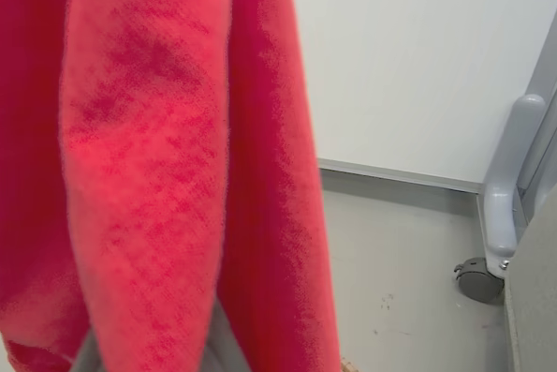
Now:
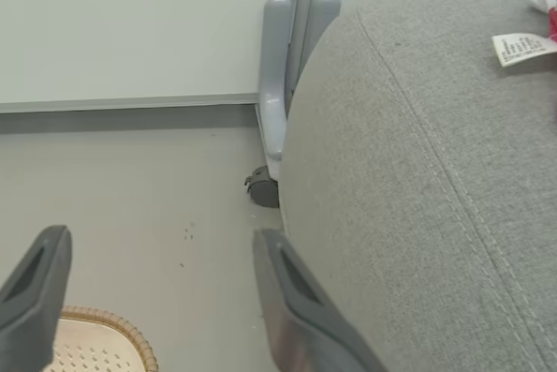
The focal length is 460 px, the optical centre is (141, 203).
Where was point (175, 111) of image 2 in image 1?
[381, 184]
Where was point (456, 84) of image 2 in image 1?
out of view
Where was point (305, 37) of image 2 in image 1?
[553, 139]
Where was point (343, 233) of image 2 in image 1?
out of view
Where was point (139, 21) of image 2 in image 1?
[375, 94]
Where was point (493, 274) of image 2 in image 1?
out of view
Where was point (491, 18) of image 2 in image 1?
out of view
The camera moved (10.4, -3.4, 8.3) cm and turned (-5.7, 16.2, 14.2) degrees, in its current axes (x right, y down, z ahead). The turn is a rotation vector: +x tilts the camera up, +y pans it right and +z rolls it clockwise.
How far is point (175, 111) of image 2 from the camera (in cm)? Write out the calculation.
Same point in image 1: (381, 184)
Lens distortion: small
With the camera's turn undone = (381, 184) rotated by (5.7, -16.2, -14.2) degrees = (221, 103)
Shift in x = 221 - 175 = 46 px
Pixels from centre = 221 - 141 = 80 px
Depth = (focal length · move right - pixels from centre · move ahead) / shift = (460 · 10.4 - 80 · 8.3) / 46 = (4784 - 664) / 46 = 4120 / 46 = 89.6 cm
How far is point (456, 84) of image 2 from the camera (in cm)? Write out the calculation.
Same point in image 1: out of view, so can't triangulate
Depth by eye ≈ 28.0 cm
